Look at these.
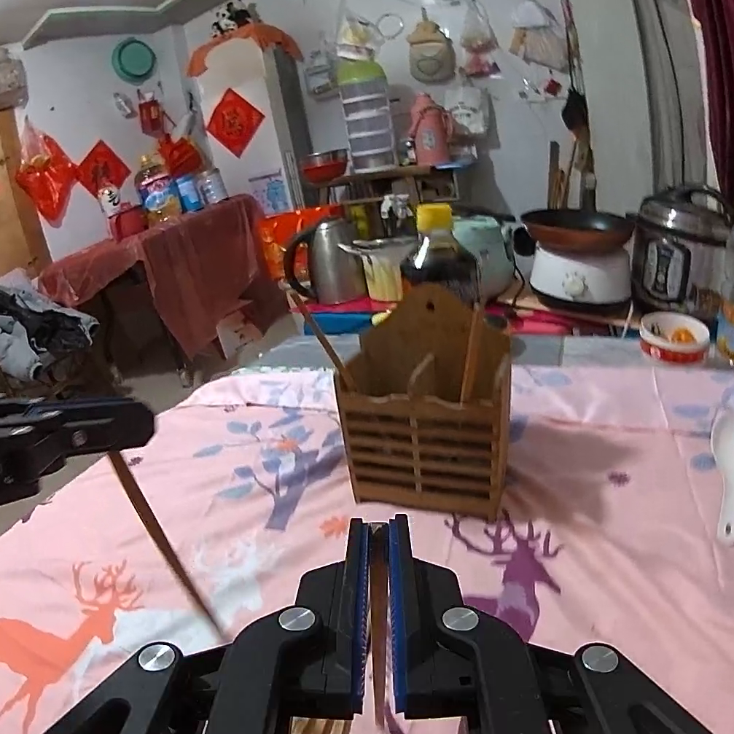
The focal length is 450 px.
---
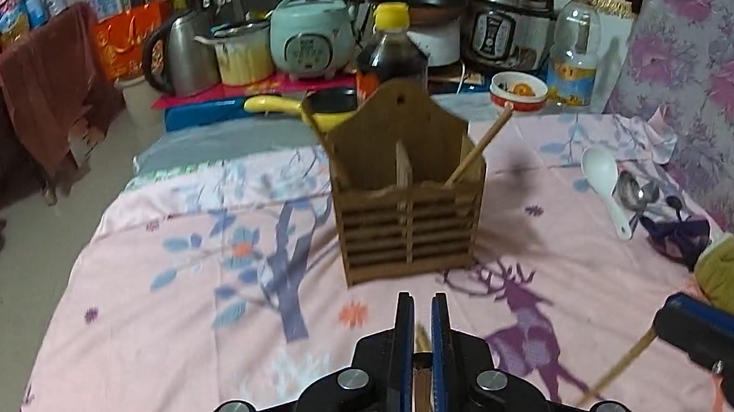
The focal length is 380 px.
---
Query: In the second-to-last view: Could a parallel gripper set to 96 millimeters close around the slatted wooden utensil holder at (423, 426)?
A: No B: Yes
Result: A: No
